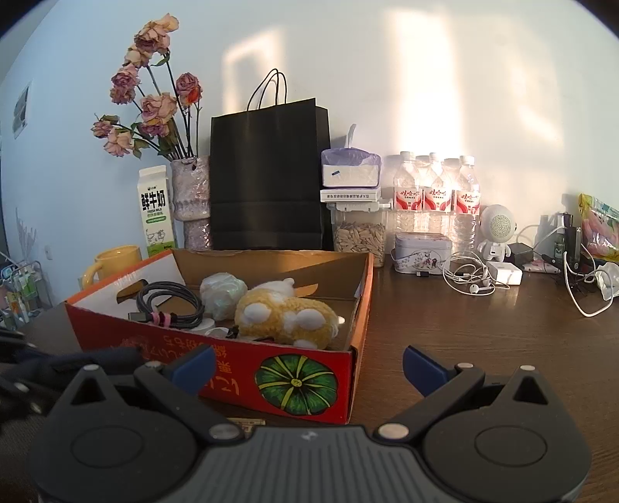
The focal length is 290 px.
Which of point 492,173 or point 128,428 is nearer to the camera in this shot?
point 128,428

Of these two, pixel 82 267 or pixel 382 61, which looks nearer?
pixel 382 61

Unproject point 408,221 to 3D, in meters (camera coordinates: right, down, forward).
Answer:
(0.202, -0.119, 0.562)

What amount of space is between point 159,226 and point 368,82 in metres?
0.579

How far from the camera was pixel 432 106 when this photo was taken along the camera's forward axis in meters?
0.500

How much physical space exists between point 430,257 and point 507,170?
0.302m

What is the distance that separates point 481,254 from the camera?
54.2 cm

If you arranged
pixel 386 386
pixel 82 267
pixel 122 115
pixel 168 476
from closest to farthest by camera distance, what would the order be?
pixel 168 476, pixel 386 386, pixel 122 115, pixel 82 267

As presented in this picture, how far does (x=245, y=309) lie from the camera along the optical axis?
0.268 m

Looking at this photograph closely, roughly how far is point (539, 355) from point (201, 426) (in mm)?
343

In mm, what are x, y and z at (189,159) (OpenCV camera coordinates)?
(-270, -269, 565)

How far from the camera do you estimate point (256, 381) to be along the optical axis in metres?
0.196

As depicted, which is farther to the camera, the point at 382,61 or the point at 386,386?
the point at 382,61

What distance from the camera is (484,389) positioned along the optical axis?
75mm

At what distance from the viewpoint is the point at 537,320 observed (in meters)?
0.308

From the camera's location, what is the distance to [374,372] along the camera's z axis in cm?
25.7

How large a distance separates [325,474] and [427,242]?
497 mm

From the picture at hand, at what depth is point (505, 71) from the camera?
1.338 feet

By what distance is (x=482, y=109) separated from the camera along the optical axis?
465mm

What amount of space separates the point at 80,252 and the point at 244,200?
1014mm

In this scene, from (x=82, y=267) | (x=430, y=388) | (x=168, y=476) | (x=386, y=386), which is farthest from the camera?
(x=82, y=267)

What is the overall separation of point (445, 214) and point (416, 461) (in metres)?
0.579

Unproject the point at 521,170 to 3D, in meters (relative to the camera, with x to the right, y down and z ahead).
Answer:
(0.475, -0.245, 0.484)
